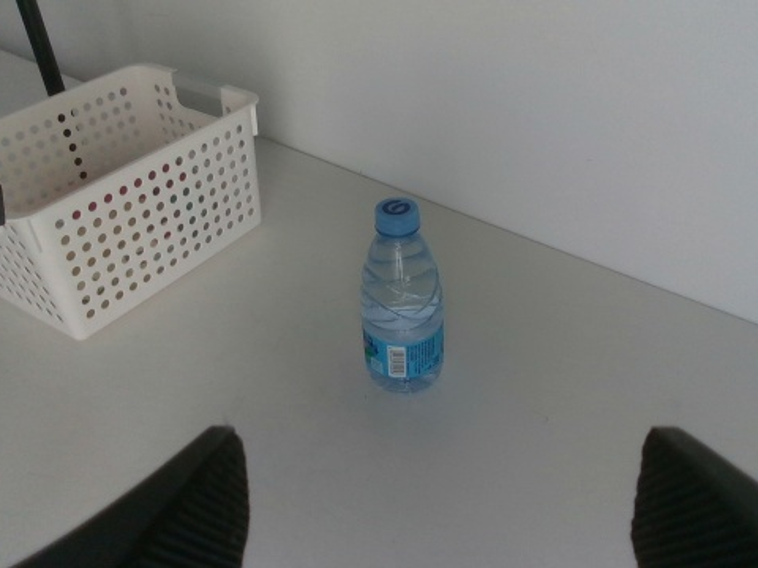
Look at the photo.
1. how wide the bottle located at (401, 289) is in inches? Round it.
2 in
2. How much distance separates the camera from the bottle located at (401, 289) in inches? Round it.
20 in
